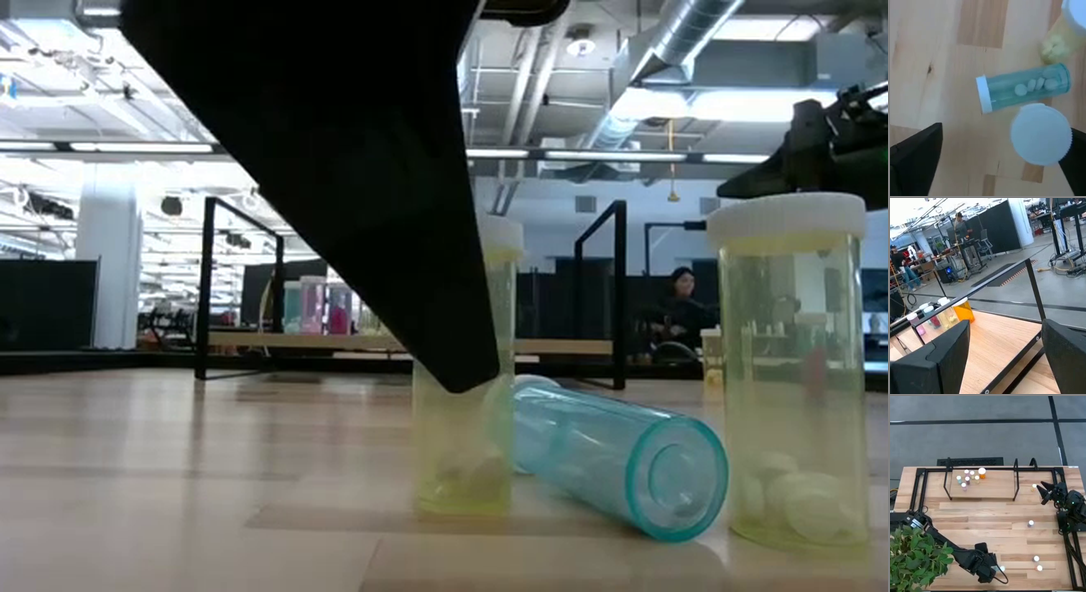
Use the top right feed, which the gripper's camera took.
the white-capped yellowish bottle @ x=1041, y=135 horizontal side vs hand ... right
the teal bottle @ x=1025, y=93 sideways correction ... 2.2 cm to the right
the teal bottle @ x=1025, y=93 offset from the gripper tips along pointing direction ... 2.4 cm
